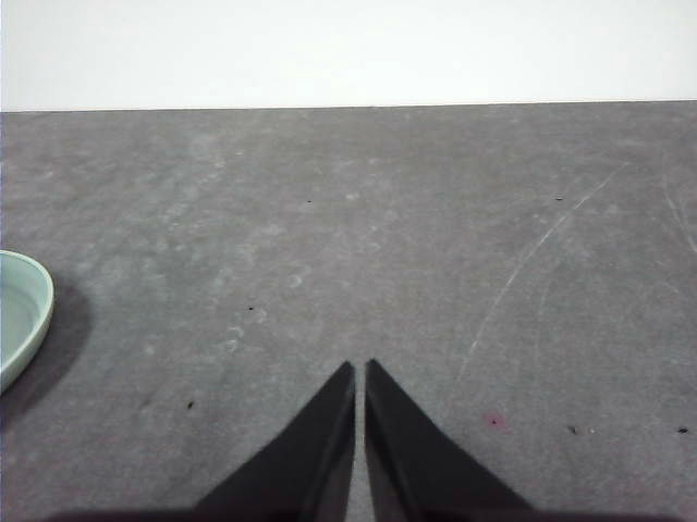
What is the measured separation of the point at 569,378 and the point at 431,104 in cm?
50.7

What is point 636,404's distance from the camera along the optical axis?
10.03 inches

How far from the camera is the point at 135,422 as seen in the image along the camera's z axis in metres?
0.252

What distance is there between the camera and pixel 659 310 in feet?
1.032

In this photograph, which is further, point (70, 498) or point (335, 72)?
point (335, 72)

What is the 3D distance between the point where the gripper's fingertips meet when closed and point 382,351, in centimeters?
17.0

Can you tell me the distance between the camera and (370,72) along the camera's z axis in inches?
26.32

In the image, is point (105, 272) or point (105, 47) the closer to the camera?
point (105, 272)

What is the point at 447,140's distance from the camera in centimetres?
57.7

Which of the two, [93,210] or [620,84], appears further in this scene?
[620,84]

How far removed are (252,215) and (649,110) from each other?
0.541 metres

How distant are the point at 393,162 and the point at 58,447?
395 mm

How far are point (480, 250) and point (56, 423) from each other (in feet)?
0.966

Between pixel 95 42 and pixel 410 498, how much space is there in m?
0.765

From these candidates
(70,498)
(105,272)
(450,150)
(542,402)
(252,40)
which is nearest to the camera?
(70,498)

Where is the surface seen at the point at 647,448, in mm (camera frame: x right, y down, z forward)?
(137, 90, 233)

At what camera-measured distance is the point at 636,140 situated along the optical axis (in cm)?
55.7

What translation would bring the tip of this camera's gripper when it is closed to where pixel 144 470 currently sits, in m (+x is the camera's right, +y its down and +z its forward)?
(-0.100, 0.069, 0.107)

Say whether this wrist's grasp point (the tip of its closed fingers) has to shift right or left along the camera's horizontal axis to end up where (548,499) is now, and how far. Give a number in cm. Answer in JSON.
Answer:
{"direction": "right", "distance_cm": 8.2}

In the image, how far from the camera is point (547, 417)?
0.250 m

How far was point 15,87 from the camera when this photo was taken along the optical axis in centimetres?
70.0

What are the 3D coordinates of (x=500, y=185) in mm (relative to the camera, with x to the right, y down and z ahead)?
(138, -72, 474)

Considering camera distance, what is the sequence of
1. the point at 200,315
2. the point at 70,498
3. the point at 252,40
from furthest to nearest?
the point at 252,40 > the point at 200,315 > the point at 70,498

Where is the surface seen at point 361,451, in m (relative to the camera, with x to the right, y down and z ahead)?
(0.002, 0.092, 0.234)

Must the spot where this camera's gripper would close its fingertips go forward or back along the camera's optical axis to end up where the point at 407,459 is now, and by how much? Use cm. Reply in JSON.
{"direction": "back", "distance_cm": 4.6}

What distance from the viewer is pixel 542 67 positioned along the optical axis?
657mm

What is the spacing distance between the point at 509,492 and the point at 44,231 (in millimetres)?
464
